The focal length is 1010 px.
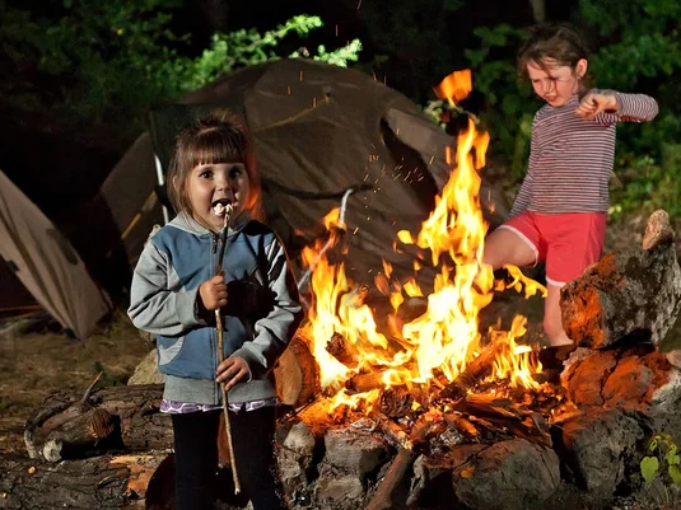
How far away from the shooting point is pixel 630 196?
31.8 feet

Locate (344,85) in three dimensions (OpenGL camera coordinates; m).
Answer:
(0.03, 1.23, -7.36)

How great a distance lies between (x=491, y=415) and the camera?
4.24m

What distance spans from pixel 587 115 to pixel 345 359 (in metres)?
1.64

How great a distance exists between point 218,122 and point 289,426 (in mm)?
1326

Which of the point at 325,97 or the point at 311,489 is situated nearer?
the point at 311,489

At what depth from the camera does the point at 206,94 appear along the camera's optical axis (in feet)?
25.4

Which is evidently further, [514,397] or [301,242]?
[301,242]

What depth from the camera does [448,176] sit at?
7.24m

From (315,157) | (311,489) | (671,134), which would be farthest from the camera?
(671,134)

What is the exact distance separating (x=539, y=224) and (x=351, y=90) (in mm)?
2524

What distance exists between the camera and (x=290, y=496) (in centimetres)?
406

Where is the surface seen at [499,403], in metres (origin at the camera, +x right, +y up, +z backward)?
(0.67, -0.63, -4.28)

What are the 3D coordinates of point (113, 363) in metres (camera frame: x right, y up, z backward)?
(-1.49, -0.71, -6.69)

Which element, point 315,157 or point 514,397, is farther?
point 315,157

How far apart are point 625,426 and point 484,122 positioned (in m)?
6.68

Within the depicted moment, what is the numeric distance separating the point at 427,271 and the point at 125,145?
15.5 feet

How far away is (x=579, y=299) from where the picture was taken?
4.50m

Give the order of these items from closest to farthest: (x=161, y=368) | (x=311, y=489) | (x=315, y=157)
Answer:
(x=161, y=368) → (x=311, y=489) → (x=315, y=157)

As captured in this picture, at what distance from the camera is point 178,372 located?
336 centimetres

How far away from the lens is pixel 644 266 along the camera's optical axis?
4.56 meters

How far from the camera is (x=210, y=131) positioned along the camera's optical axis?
3.39 m

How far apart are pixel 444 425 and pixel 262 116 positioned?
11.7 feet
